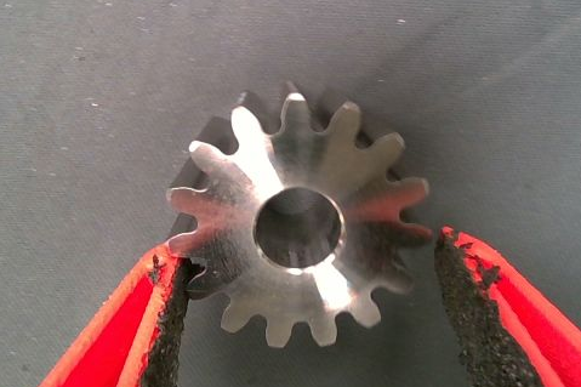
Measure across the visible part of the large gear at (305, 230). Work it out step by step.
True size: about 4.2 cm
Edge pixels: (247, 107), (343, 311)
Size in pixels = sqrt((343 - 247)^2 + (311 - 107)^2) = 225 px
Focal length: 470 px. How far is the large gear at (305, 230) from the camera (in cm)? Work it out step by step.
Distance = focal length * true size / size in pixels = 470 * 4.2 / 225 = 8.8 cm
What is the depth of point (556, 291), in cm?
12.5
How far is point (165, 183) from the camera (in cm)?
11.7
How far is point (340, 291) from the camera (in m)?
0.085
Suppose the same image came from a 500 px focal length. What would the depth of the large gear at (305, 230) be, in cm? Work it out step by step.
Distance = focal length * true size / size in pixels = 500 * 4.2 / 225 = 9.3 cm
